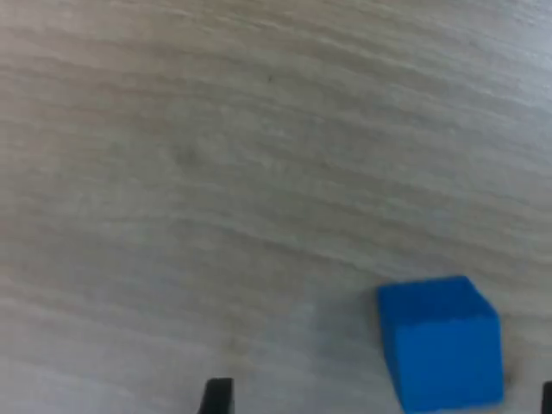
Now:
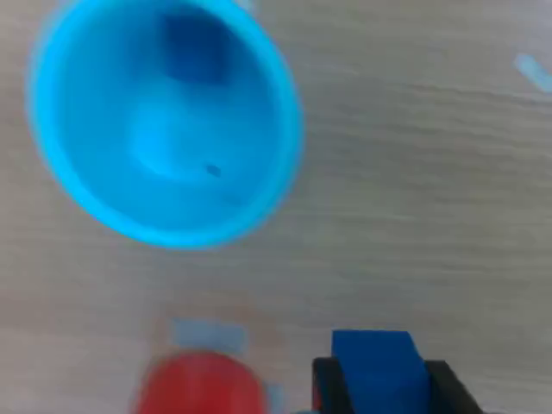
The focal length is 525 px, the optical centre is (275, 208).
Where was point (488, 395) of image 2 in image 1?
out of view
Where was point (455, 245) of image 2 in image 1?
out of view
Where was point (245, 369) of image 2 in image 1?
out of view
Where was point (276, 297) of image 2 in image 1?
out of view
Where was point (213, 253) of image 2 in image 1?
out of view
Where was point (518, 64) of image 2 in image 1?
out of view
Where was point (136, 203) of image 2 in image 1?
out of view
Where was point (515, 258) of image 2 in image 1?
[24, 14]
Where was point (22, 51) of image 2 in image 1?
out of view
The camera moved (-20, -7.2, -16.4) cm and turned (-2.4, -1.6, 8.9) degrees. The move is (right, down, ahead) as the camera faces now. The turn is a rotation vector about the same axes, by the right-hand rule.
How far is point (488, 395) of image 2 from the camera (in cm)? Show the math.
Same point in image 1: out of view, so can't triangulate
Depth ~ 32.4 cm
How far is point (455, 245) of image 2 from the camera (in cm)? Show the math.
Same point in image 1: out of view, so can't triangulate
Depth ~ 29.5 cm
